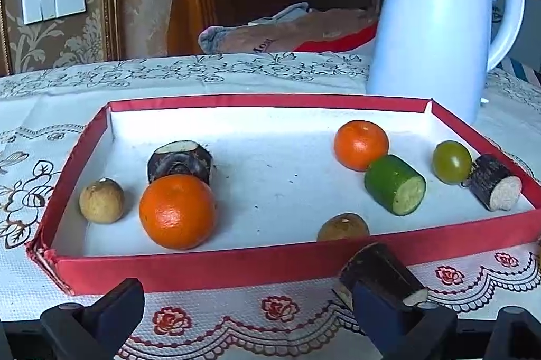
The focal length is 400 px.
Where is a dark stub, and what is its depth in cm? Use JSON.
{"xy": [495, 182], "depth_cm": 24.8}
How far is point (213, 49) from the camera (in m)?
1.11
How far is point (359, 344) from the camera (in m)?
0.17
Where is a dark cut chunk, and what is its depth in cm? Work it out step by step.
Pixel: (180, 160)
Edge pixels: (147, 161), (213, 163)
Size in the image = sqrt((213 - 147)**2 + (163 - 161)**2) = 66 px
Physical size ~ 4.1 cm
Depth = focal length * physical size / size in the image = 400 * 4.1 / 66 = 24.8 cm
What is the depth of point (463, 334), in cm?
8.5
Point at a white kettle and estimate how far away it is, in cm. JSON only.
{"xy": [438, 18], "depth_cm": 36.7}
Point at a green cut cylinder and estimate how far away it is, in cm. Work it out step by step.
Pixel: (394, 184)
Edge pixels: (379, 205), (410, 165)
Size in the image = sqrt((410 - 379)**2 + (205 - 165)**2) = 51 px
Physical size ~ 3.3 cm
Depth = focal length * physical size / size in the image = 400 * 3.3 / 51 = 25.9 cm
